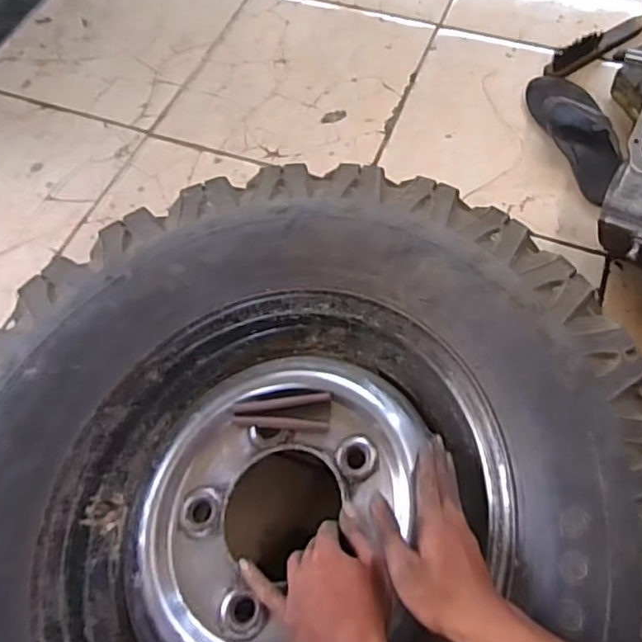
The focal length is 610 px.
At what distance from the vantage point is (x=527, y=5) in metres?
1.028

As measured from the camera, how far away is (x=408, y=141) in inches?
37.72

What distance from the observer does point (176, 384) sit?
0.743 meters

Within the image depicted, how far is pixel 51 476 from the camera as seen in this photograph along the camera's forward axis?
68.3 cm

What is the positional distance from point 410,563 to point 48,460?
36.2 centimetres

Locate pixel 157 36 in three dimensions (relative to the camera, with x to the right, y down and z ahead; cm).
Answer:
(-30.8, -54.2, 113.9)

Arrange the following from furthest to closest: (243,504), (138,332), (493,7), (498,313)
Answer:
1. (493,7)
2. (243,504)
3. (138,332)
4. (498,313)

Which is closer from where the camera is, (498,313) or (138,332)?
(498,313)

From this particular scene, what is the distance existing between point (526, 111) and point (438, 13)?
30.1cm

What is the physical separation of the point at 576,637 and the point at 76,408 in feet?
1.650

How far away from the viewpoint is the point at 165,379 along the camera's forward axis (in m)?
0.736

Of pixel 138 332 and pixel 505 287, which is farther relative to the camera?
pixel 138 332

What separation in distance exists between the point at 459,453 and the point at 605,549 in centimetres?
16.9

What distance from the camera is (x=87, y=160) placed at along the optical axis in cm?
106.8

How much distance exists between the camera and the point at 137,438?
0.732 metres

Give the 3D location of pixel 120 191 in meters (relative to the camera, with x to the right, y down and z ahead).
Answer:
(-0.315, -0.220, 1.039)

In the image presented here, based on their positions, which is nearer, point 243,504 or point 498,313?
point 498,313

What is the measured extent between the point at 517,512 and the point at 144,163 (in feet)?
2.604

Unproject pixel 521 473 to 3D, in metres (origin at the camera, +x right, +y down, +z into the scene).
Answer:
(0.194, 0.140, 0.597)

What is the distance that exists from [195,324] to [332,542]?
0.887 feet

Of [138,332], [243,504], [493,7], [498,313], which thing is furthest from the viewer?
[493,7]

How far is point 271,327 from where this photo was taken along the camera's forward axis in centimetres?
74.1

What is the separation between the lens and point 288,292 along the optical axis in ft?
2.364
